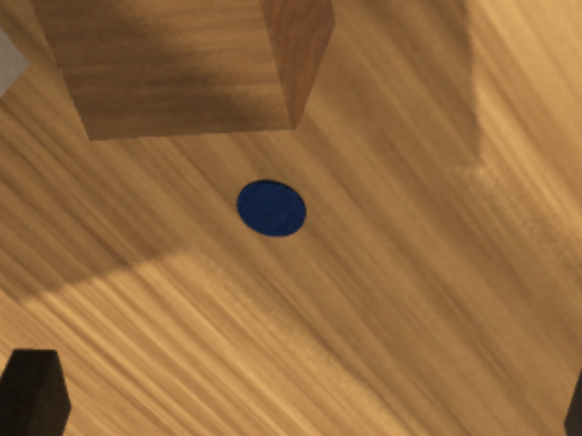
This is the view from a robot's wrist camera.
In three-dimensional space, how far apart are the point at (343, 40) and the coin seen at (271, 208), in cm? 6.4 cm.
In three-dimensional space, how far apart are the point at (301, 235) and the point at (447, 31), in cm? 8.6 cm.
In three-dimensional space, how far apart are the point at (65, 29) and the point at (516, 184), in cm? 13.2 cm.
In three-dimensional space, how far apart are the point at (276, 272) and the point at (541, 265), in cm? 8.6 cm.
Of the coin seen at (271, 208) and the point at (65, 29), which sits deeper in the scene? The coin seen at (271, 208).
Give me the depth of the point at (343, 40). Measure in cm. 21.4 cm.
